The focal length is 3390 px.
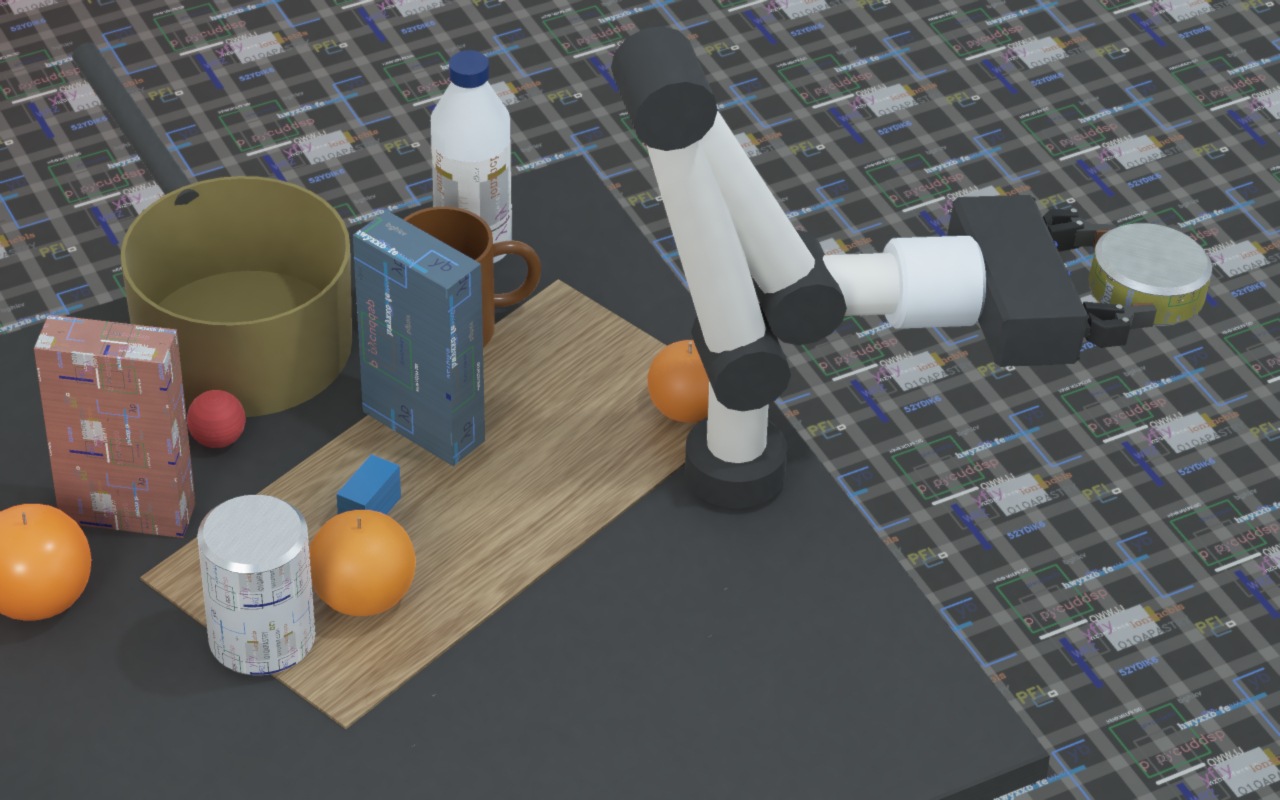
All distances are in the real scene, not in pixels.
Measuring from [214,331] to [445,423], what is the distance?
0.18 m

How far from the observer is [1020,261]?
95.02 inches

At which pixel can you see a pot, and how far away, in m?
(233,270), 2.643 m

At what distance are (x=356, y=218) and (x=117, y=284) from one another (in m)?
0.30

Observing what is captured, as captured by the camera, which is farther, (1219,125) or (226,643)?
(1219,125)

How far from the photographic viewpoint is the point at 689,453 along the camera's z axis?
245.9 centimetres

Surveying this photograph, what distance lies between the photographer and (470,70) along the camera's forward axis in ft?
8.37

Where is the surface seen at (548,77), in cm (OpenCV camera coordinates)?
(-11.5, -40.7, 427.9)

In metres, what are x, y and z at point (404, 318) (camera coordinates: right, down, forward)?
(-0.169, -0.058, 2.426)

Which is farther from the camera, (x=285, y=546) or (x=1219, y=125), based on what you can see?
(x=1219, y=125)

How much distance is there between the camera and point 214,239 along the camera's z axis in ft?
8.59

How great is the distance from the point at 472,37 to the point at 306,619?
6.894 feet

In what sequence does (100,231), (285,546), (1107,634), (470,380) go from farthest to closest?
1. (100,231)
2. (1107,634)
3. (470,380)
4. (285,546)

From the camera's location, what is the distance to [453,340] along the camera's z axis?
2409 millimetres

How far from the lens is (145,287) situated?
2.59m

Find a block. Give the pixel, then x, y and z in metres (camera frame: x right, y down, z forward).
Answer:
(371, 487), at (-0.192, 0.063, 2.428)

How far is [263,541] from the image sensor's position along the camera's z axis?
7.480 ft

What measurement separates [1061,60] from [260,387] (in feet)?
6.66

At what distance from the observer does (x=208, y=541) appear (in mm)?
2279
